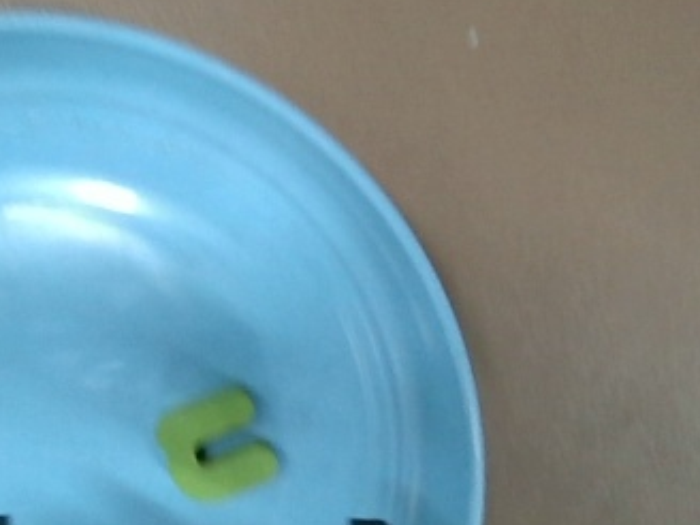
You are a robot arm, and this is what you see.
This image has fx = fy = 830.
The camera sees point (141, 158) at a depth of 18.2 cm.
Point (33, 259) appears at a camera distance of 18.6 cm.
The distance from the camera to point (225, 56) comes out to 19.3 cm.
Seen from the camera, point (455, 116) lies at a depth of 20.0 cm.
The z-distance from the camera to point (427, 519) is 18.7 cm.
The camera sees point (150, 344) at a depth of 19.0 cm.
